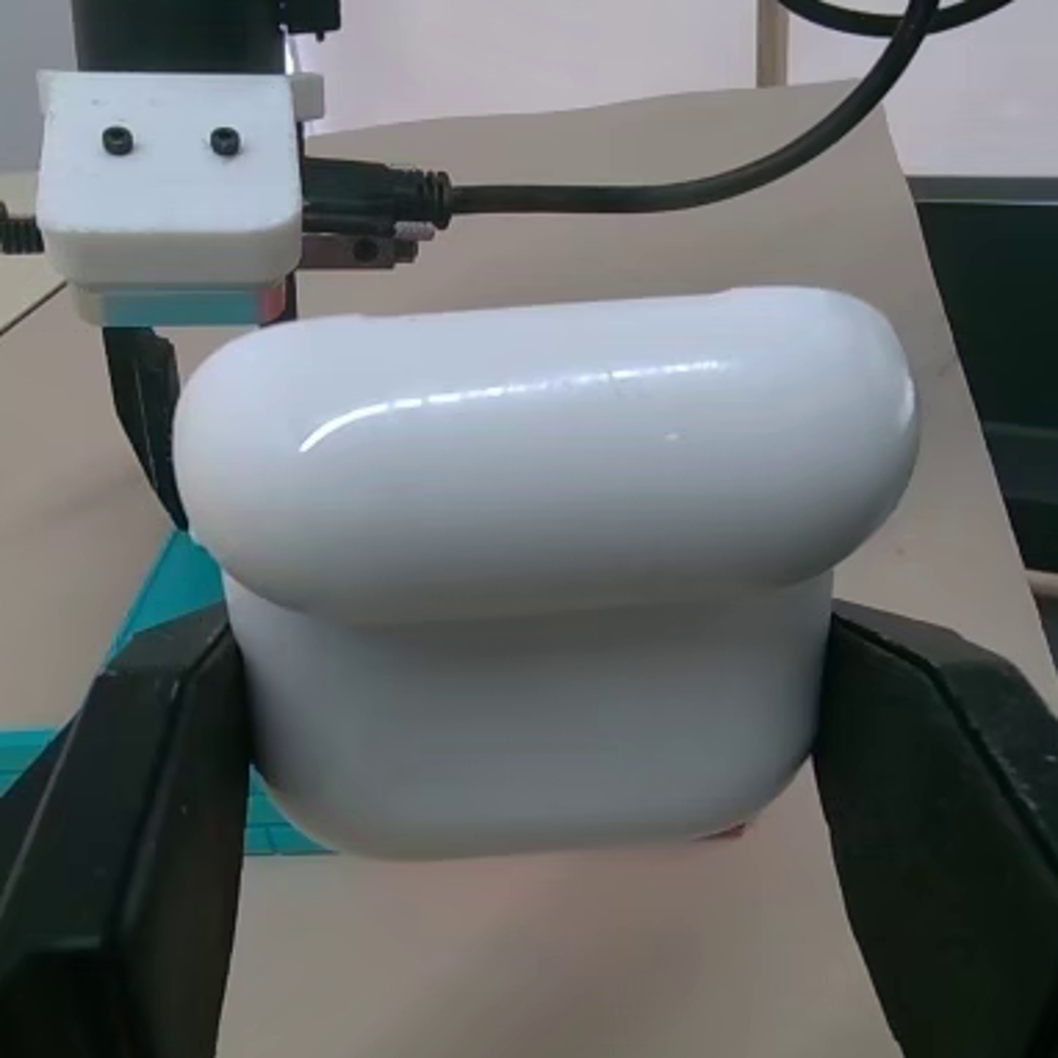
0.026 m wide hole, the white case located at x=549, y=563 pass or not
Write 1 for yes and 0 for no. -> 0
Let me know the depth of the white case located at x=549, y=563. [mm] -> 74 mm
